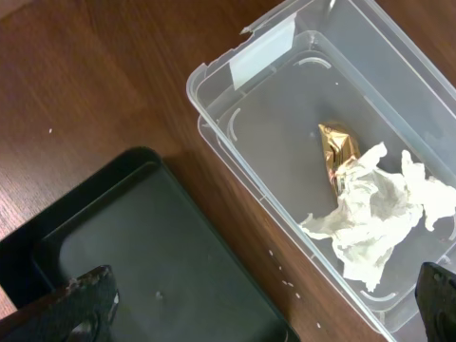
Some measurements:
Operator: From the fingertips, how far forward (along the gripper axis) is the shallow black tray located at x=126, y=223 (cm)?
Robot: 20.5 cm.
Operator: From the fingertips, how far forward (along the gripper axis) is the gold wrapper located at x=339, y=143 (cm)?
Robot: 24.0 cm.
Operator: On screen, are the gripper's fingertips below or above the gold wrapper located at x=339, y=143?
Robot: Below.
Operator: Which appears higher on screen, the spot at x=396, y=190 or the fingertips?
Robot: The spot at x=396, y=190.
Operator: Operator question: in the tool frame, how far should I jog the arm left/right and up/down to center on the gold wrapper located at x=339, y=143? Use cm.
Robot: Right 7.5 cm / down 4.7 cm.
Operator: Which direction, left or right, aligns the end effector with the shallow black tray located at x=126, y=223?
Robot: Left.
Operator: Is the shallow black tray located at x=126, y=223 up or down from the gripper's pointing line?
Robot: Down.
